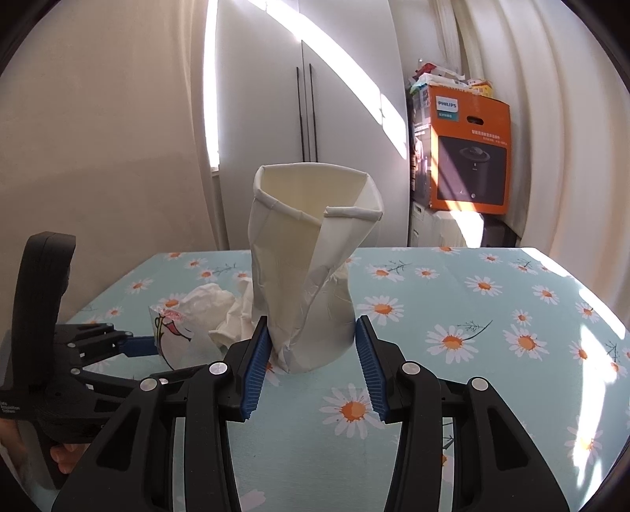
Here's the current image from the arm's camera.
The camera sees the spot at column 222, row 128 at a depth of 1075 mm.
The picture puts the crushed white paper cup @ column 311, row 268 at a depth of 89 mm.
From the viewpoint of this photo, the spot at column 228, row 156 is 1135 mm away.
The estimated depth of the spot at column 345, row 73 from the camera is 897 mm.
The estimated distance from the spot at column 222, row 128 to the crushed white paper cup @ column 311, row 268 is 1295 mm.
The spot at column 232, row 125 and the spot at column 228, row 156 are 169 mm apart.
Between the spot at column 229, row 112 and the spot at column 387, row 290, the one lying at greater depth is the spot at column 229, row 112.
The estimated distance from the spot at column 387, row 290 to the spot at column 415, row 179 is 937 mm.
